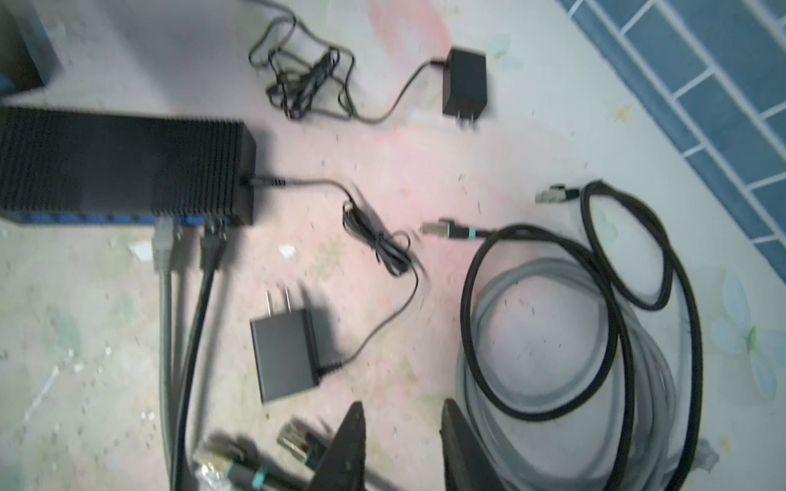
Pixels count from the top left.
Q1. Please tell me how far I should go up or down in the tool frame to center on the switch.
[A] 0.06 m down
[B] 0.06 m up
A1. B

Q2. If the end effector should aim straight at the grey plug at pixel (163,249), what in-plane move is needed?
[A] 0.15 m right, 0.01 m up
[B] 0.15 m left, 0.01 m up
A2. B

Q3. Would the hand remain short of the switch following a 0.09 m forward move along its axis?
[A] No
[B] Yes
A3. B

Q4. Find the offset of the black plug at pixel (212,249) from the fingertip point, expressed in the gripper frame.
[A] 0.12 m right, 0.01 m up, 0.11 m forward
[B] 0.12 m left, 0.01 m up, 0.11 m forward
A4. B

Q5. How far in front of the tool tip does the grey plug at pixel (163,249) sit along the gripper's pointing direction, ignoring sideways offset?
[A] 0.17 m
[B] 0.10 m
[C] 0.06 m
A5. B

